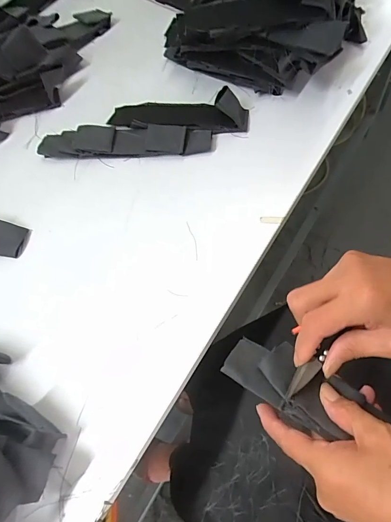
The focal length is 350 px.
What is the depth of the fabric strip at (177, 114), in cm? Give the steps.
Endpoints: (108, 119), (248, 113)
Real span ≈ 20.0 cm
Span in pixels = √((248 − 108)² + (119 − 113)²) = 140 px
Depth = focal length × real span / span in pixels = 350 × 20.0 / 140 = 50.0 cm
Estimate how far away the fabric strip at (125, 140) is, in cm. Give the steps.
Endpoints: (40, 142), (213, 140)
Real span ≈ 23.6 cm
Span in pixels = √((213 − 40)² + (142 − 140)²) = 173 px
Depth = focal length × real span / span in pixels = 350 × 23.6 / 173 = 47.7 cm
